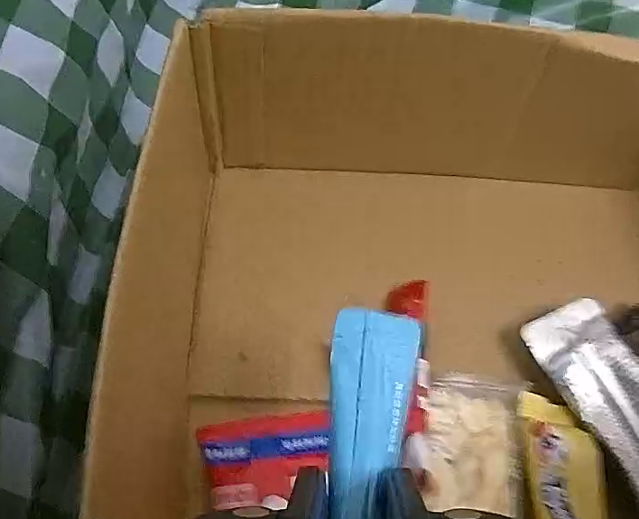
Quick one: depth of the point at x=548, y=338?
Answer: About 274 mm
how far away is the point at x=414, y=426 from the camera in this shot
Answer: About 246 mm
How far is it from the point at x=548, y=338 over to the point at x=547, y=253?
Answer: About 64 mm
